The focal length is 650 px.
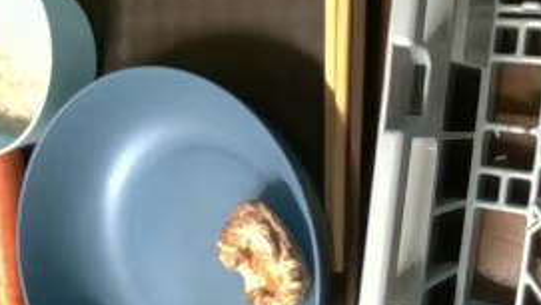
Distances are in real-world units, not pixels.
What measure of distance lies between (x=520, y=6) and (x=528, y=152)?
0.07m

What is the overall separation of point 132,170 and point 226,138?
70 mm

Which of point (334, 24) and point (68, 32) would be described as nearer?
point (334, 24)

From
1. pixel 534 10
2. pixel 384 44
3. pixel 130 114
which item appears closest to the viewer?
pixel 534 10

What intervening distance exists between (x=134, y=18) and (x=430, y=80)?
0.23m

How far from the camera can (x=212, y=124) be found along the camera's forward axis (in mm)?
363

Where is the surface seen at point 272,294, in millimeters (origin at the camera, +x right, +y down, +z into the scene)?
(2, 75, 345)

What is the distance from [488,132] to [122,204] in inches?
8.96

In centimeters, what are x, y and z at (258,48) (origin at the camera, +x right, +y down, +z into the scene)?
(-0.5, -5.7, 36.2)

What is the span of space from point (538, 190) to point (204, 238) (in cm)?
19.4

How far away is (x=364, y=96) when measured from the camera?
331mm

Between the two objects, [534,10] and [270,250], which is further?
[270,250]

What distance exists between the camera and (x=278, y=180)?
0.35 m

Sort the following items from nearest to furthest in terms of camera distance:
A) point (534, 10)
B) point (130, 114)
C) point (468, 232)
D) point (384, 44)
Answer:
point (534, 10), point (468, 232), point (384, 44), point (130, 114)

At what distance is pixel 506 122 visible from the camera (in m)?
0.28

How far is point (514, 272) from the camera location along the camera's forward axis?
287 millimetres

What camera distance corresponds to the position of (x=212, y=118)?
0.36m

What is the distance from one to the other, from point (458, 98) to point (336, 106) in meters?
0.07

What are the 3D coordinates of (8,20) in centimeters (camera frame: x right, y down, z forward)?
(-16.4, -8.4, 44.2)

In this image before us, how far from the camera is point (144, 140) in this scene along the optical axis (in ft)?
1.28

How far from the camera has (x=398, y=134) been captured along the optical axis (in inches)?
8.66

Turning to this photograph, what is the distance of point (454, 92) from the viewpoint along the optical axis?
26.8cm
